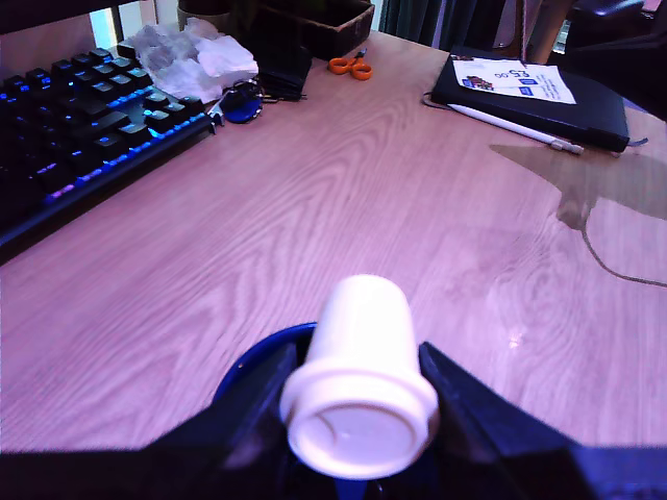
> From the camera, how far is the black notebook? Write 'missing' for anything that's not in the picture.
50.0 centimetres.
> Where in the image do you see the white pen, and how far from the camera (in centimeters)? Write 'missing' for anything that's not in the picture.
(511, 126), 50.3 centimetres
> Please report the distance between the lens and the cream-white capsule. Write 'missing' for anything that's not in the picture.
9.2 centimetres.
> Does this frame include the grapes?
No.
